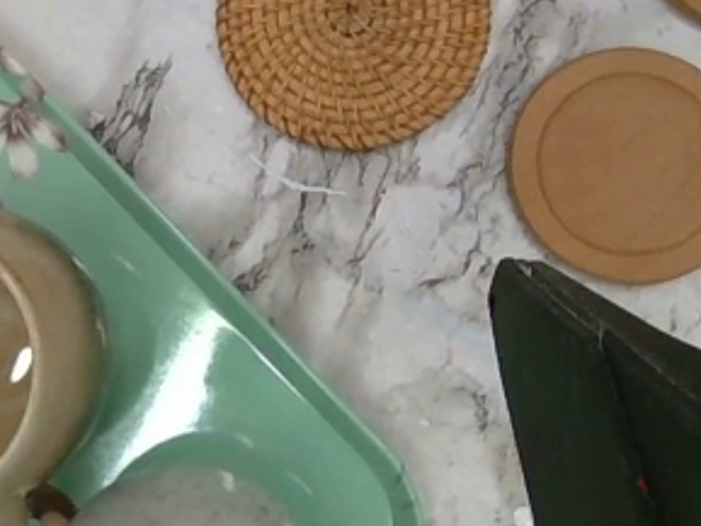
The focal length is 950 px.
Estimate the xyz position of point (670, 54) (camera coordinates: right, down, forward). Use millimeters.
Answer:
(123, -81, 372)

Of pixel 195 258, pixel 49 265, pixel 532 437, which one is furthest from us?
pixel 195 258

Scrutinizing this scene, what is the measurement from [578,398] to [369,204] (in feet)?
0.844

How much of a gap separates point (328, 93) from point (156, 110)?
0.069 metres

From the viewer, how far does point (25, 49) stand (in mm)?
371

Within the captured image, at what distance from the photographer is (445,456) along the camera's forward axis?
0.370 m

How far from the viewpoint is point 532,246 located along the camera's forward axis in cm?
37.1

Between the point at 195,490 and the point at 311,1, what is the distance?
188 millimetres

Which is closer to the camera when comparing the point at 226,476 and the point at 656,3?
the point at 226,476

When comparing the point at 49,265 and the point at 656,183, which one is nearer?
the point at 49,265

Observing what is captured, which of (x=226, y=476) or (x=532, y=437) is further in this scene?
(x=226, y=476)

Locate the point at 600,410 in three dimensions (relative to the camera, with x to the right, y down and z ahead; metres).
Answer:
(0.027, 0.016, 0.110)

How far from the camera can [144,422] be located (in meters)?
0.365

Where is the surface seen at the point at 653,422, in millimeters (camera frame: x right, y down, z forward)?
(29, 15, 97)

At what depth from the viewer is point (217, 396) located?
0.365 metres

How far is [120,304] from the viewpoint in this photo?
0.365 m

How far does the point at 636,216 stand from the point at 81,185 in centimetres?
21.3

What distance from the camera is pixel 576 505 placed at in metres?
0.120

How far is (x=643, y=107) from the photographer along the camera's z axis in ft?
1.201

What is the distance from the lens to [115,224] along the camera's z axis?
36.6 cm

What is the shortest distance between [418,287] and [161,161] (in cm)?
11.2

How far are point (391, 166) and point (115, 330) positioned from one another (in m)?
0.124

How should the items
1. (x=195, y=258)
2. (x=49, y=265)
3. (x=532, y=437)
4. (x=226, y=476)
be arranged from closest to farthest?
(x=532, y=437), (x=49, y=265), (x=226, y=476), (x=195, y=258)
